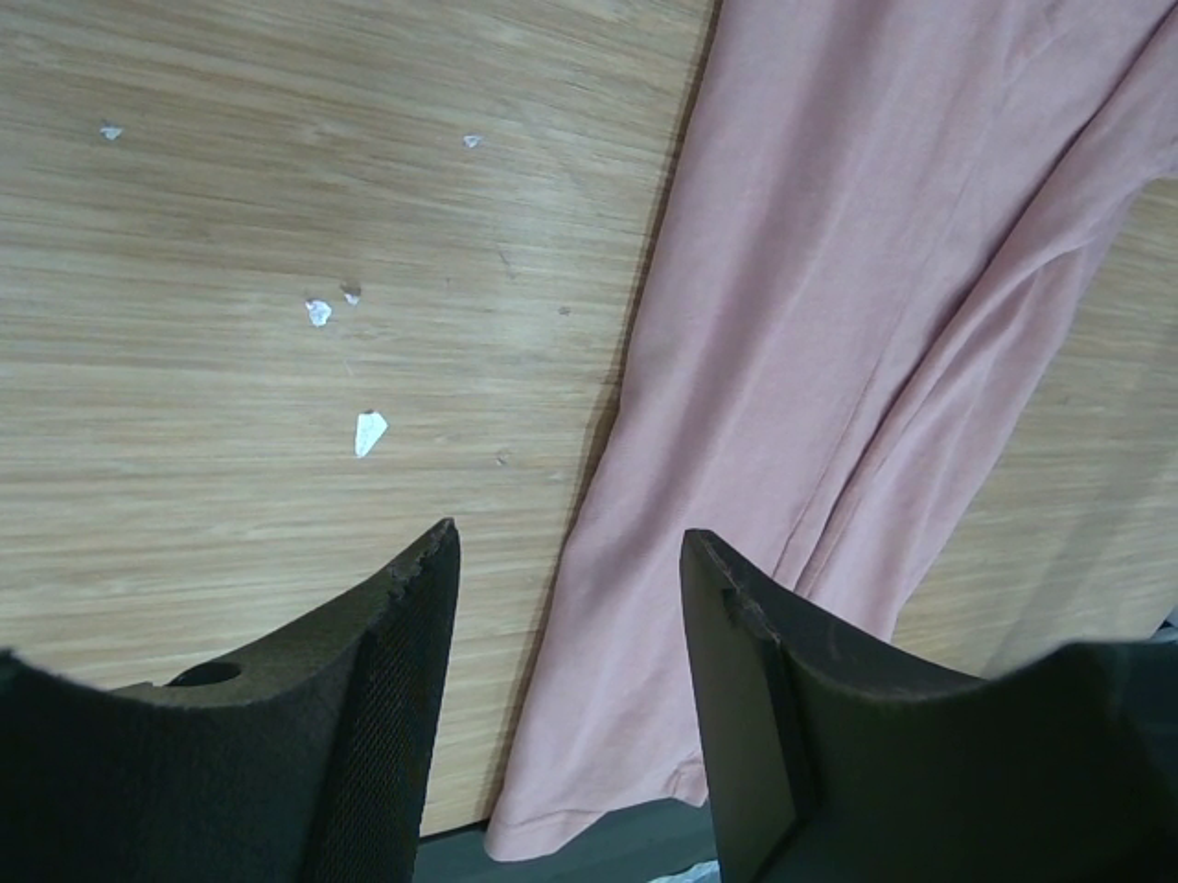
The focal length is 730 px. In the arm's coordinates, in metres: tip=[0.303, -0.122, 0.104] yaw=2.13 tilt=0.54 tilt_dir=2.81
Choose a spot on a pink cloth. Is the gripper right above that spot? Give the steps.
Pink cloth: pixel (910, 175)
Spot straight below the gripper: (447, 362)
Gap right in the image ≈ 0.168 m
Gap up in the image ≈ 0.044 m
Image right, in the arm's axes = (cos(yaw), sin(yaw)) = (cos(2.13), sin(2.13)) = (-0.531, 0.848)
Image up, in the arm's axes = (-sin(yaw), cos(yaw)) = (-0.848, -0.531)
Move = gap right × image right + gap up × image up = 0.168 × (-0.531, 0.848) + 0.044 × (-0.848, -0.531) = (-0.127, 0.119) m
Target = tip + move = (0.303, -0.122) + (-0.127, 0.119) = (0.176, -0.003) m
Distance to move = √((-0.127)² + 0.119²) = 0.174 m
Lined up (within 0.02 m)? 0.174 ≥ 0.02, so no
